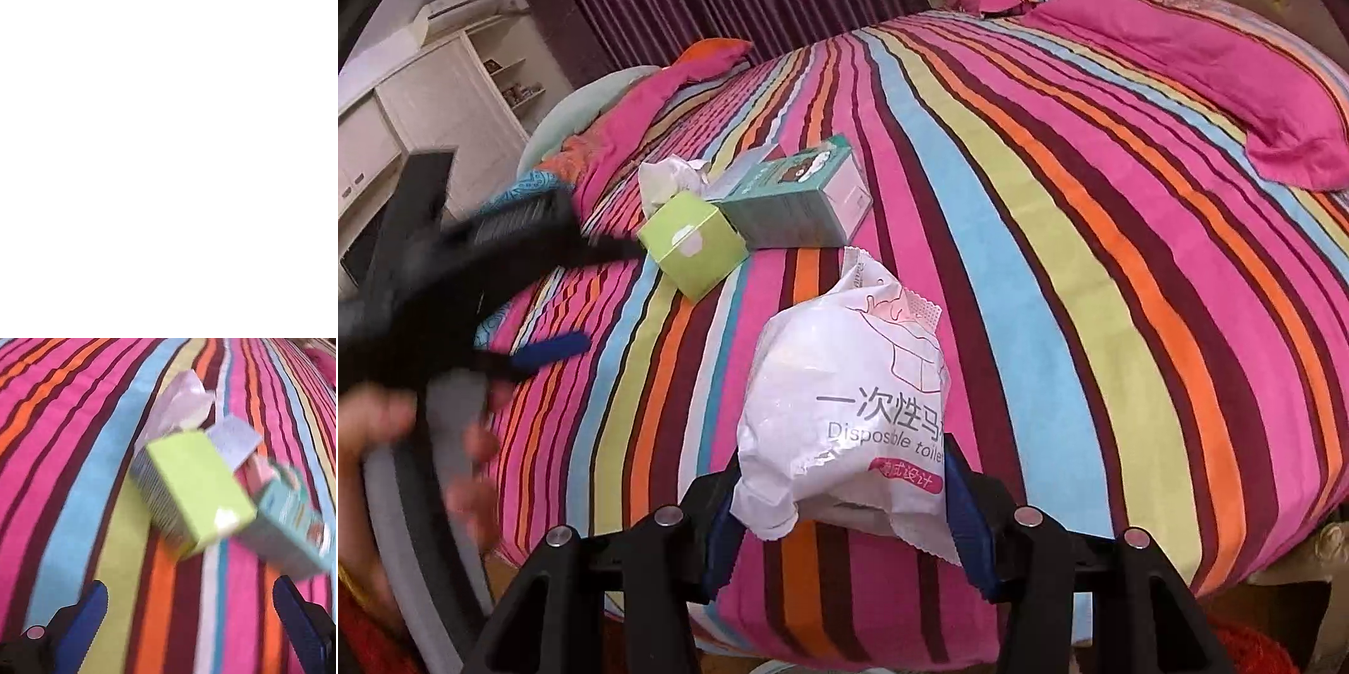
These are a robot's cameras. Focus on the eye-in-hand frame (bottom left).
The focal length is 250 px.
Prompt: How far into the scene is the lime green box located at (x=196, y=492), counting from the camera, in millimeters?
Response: 160 millimeters

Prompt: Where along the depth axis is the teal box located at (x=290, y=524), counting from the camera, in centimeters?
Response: 17.3 centimeters

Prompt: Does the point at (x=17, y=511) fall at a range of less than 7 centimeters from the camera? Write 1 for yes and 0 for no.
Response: 0

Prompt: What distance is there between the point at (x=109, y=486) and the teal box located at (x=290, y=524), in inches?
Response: 5.8 inches

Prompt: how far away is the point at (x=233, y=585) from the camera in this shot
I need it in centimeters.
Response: 18.4 centimeters

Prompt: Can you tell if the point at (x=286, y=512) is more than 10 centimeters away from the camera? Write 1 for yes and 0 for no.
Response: 1

